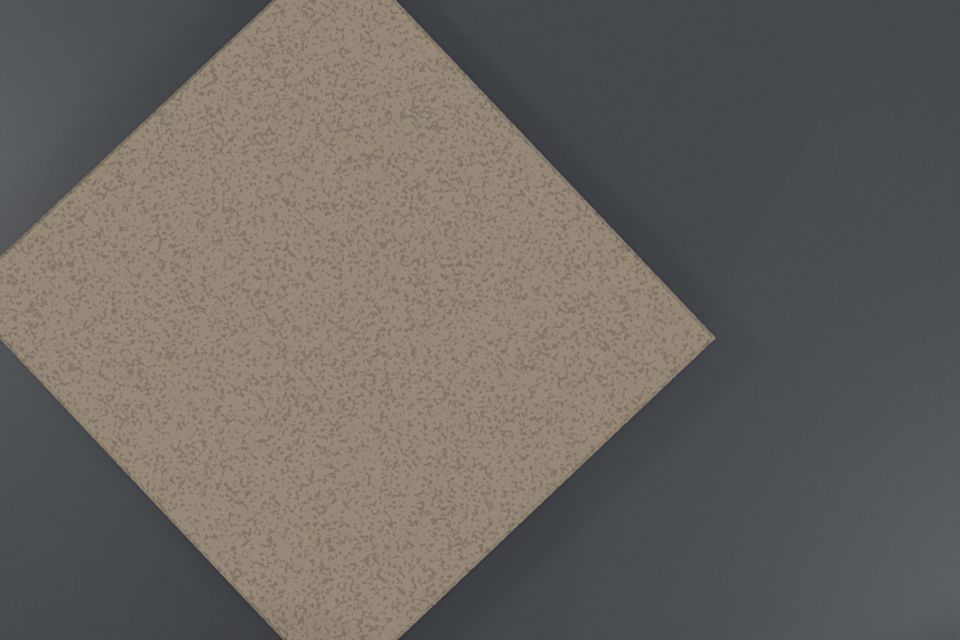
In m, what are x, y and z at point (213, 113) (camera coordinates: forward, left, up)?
(0.317, 0.055, 0.043)

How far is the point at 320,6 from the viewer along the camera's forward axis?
1.041 ft

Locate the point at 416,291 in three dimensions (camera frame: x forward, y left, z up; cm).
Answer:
(31.6, 1.3, 0.6)

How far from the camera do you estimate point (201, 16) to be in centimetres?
34.0

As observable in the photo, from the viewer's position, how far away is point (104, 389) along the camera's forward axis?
1.037 feet

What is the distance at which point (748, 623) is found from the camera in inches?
13.29

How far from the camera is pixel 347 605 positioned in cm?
31.5

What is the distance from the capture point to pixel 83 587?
0.338 m

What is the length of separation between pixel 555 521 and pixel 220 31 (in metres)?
0.132

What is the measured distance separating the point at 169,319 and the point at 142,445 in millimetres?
27

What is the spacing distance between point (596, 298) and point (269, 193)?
7.1 cm

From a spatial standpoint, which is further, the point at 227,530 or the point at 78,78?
the point at 78,78

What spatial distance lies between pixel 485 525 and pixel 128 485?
0.270 feet

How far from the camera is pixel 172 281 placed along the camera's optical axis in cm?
31.6

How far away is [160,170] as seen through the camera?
0.317 m

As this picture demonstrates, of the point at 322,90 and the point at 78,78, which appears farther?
the point at 78,78

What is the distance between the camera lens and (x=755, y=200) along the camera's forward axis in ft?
1.113

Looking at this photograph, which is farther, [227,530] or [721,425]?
[721,425]

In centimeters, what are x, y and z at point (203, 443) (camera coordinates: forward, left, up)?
(31.6, 5.7, -2.6)

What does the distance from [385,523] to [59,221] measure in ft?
0.302

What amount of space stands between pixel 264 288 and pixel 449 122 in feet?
0.169
